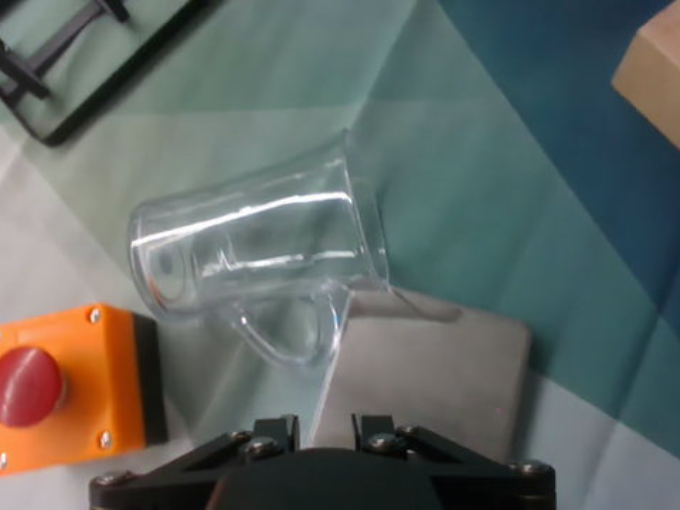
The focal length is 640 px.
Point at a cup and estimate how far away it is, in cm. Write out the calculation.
Location: (268, 238)
Endpoints: (152, 311), (382, 230)
Size in the image = √((382 − 152)² + (311 − 230)²) = 244 px
True size ≈ 14.3 cm
Distance = focal length × true size / size in the image = 640 × 14.3 / 244 = 37.5 cm
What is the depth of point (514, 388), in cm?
34.5
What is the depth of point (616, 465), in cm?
34.2
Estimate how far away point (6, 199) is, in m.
0.441
